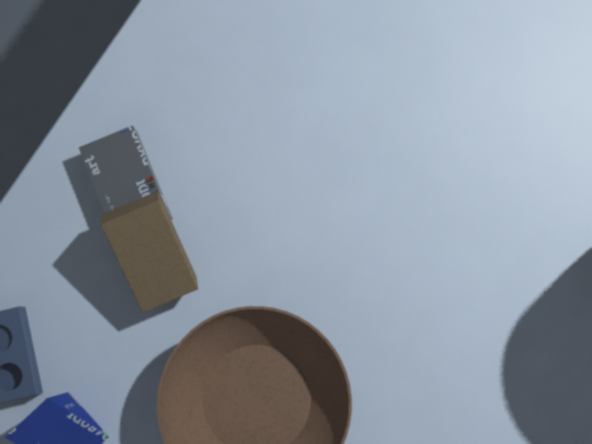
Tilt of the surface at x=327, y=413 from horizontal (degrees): 48 degrees
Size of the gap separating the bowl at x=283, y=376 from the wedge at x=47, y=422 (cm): 6.1 centimeters
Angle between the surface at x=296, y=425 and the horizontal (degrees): 0 degrees
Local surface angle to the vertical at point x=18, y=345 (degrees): 90 degrees
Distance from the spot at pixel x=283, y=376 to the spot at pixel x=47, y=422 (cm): 18.1 centimeters
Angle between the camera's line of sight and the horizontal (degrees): 83 degrees
